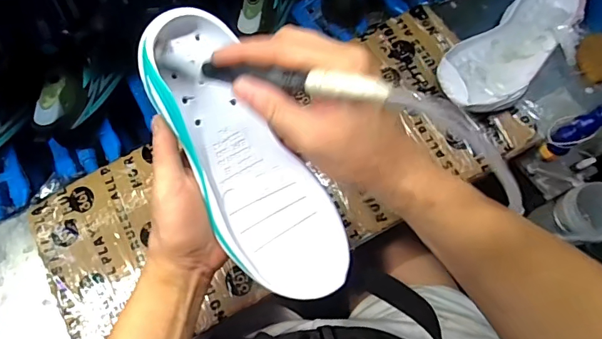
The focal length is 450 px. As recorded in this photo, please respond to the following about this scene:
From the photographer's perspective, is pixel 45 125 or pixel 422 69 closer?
pixel 45 125

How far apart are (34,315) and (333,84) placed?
0.453 metres

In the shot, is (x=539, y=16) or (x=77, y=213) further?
(x=539, y=16)

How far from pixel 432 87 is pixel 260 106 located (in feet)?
1.287

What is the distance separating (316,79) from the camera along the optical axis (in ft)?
0.859

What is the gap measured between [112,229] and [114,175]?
6.8 cm

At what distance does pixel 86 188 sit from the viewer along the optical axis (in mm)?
530

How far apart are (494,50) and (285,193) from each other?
0.411 m

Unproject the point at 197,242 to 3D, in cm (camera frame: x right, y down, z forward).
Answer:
(-8.1, 5.5, 33.9)

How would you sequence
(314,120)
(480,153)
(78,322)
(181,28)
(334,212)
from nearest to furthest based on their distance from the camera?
(314,120) < (181,28) < (334,212) < (78,322) < (480,153)

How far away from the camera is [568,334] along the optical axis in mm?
311

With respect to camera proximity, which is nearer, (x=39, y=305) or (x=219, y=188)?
(x=219, y=188)

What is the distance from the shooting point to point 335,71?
10.31 inches

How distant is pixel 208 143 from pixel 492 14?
1.692ft

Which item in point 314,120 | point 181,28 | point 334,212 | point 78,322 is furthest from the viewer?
point 78,322

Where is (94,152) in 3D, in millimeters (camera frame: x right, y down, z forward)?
(-294, -24, 594)

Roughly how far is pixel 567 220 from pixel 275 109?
21.16 inches

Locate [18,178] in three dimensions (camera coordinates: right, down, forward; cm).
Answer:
(-39.9, 1.3, 57.9)

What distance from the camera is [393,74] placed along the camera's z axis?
61.8 cm

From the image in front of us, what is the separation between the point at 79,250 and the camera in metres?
0.507

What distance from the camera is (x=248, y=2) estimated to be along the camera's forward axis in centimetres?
58.0

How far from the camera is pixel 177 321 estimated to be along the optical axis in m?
0.345

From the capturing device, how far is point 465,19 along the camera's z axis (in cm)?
68.1
